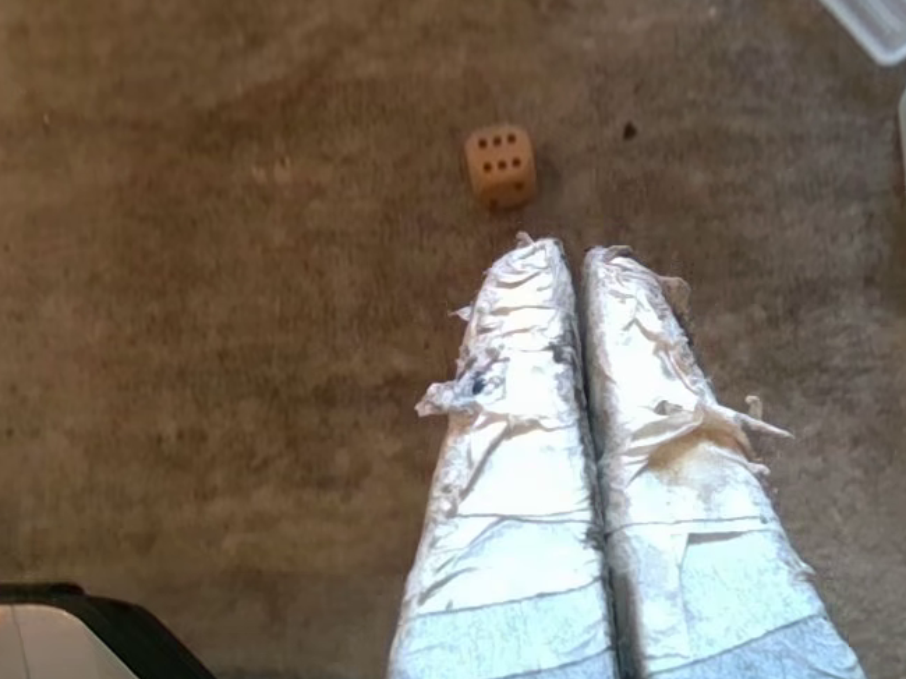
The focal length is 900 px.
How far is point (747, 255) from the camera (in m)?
0.726
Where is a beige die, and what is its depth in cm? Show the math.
Position in the image: (499, 163)
Edges: (494, 126), (507, 210)
Size in the image = sqrt((507 - 494)^2 + (210 - 126)^2) = 85 px
True size: about 6.7 cm
Depth = focal length * true size / size in the image = 900 * 6.7 / 85 = 70.9 cm
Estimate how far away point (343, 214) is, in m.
0.750
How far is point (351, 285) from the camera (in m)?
0.734
